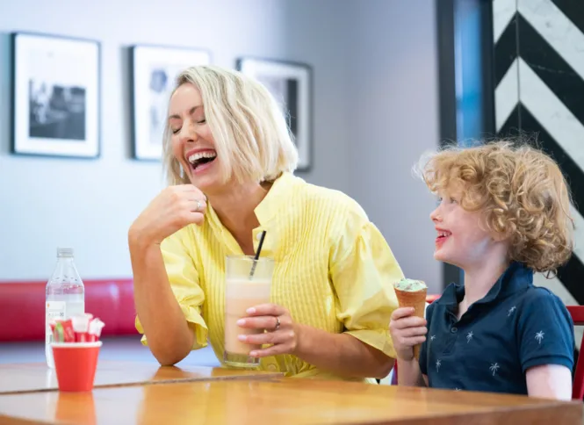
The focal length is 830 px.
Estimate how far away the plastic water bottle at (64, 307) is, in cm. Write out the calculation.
Opposite edges: (69, 247), (51, 368)
Real size ≈ 28.9 cm
Size in the image = sqrt((69 - 51)^2 + (368 - 247)^2) = 122 px
Depth = focal length * real size / size in the image = 830 * 28.9 / 122 = 196.6 cm
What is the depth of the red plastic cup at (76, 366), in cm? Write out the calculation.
Opposite edges: (76, 342), (76, 391)
Real size ≈ 7.4 cm
Size in the image = 391 - 342 = 49 px
Depth = focal length * real size / size in the image = 830 * 7.4 / 49 = 125.3 cm
